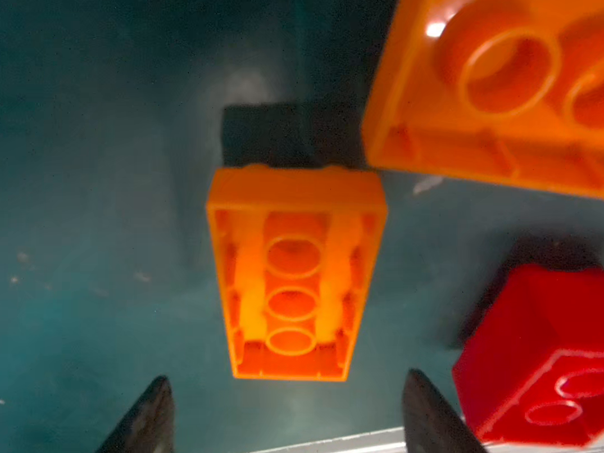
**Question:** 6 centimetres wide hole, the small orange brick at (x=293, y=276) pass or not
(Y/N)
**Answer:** Y

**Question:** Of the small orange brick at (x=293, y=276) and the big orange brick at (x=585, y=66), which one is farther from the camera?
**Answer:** the small orange brick

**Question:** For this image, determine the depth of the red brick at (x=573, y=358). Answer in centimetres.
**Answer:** about 8 centimetres

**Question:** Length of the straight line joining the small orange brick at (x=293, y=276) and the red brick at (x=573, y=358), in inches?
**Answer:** about 3 inches

